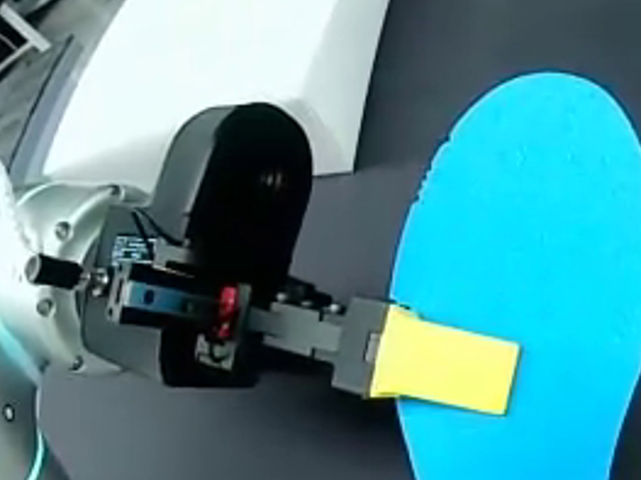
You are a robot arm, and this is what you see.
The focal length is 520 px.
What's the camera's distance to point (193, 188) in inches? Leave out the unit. 7.2
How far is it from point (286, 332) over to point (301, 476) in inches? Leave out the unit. 13.4
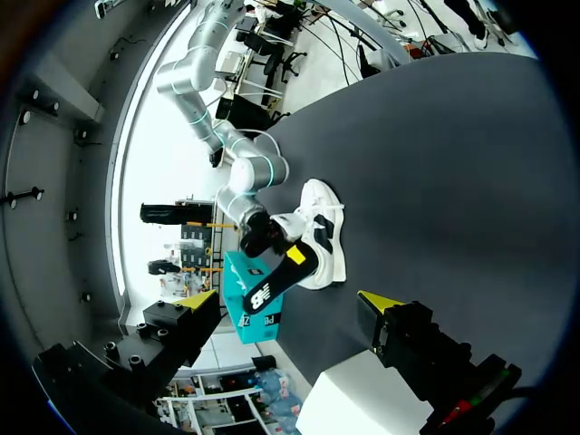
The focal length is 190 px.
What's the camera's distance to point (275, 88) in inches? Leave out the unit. 119.0
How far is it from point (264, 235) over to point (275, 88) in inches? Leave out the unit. 143.7
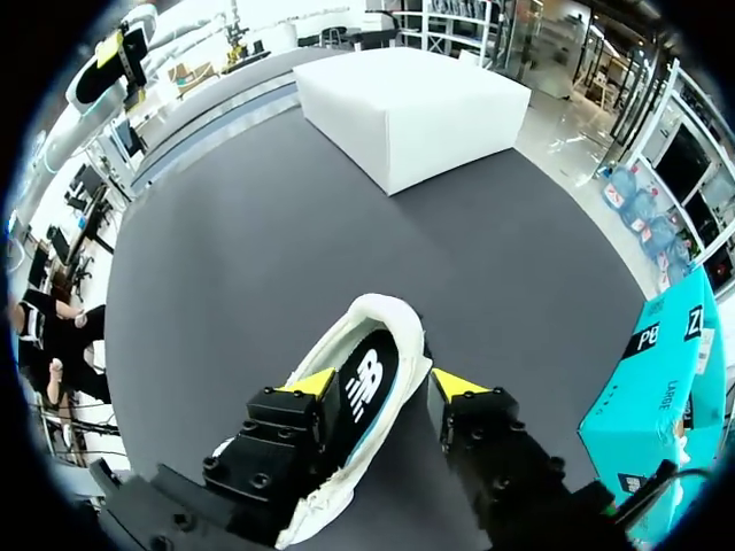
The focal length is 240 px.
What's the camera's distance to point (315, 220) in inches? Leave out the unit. 12.4
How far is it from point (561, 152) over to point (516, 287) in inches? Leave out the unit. 98.2
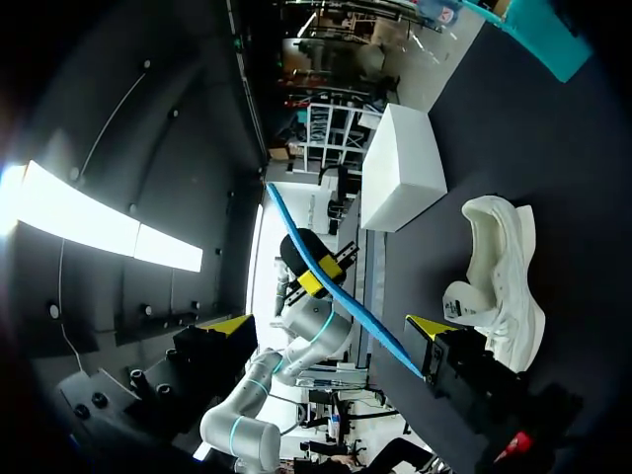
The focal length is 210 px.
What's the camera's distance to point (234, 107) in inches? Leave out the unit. 108.0
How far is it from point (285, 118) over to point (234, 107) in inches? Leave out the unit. 38.2
